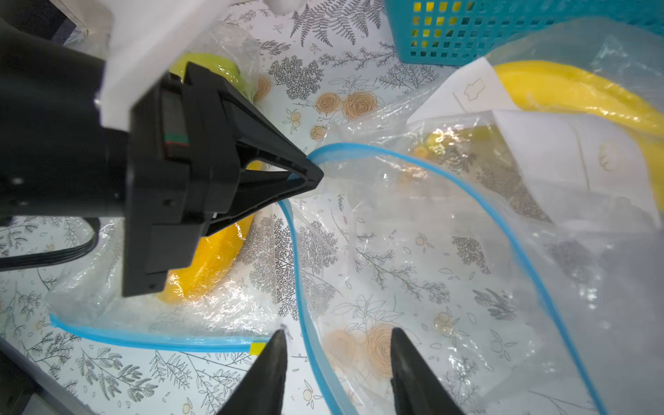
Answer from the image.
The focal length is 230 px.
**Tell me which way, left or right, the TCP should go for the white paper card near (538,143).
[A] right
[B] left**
A

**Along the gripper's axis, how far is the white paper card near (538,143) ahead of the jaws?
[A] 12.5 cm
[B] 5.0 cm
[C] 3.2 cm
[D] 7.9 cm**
B

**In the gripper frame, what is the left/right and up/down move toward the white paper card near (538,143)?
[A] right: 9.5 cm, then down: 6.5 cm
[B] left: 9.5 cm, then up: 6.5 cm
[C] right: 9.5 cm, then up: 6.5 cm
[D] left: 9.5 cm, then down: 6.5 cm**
C

